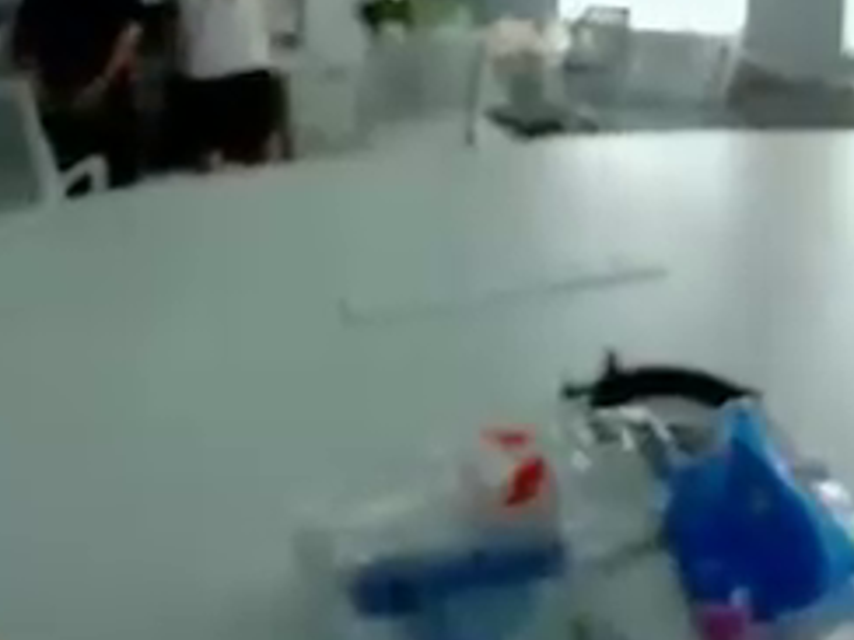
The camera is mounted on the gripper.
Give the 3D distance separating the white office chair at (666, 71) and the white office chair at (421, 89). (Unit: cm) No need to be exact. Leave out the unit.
96
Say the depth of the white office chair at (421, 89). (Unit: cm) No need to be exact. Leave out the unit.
227
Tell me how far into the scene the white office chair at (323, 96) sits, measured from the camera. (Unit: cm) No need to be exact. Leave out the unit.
266
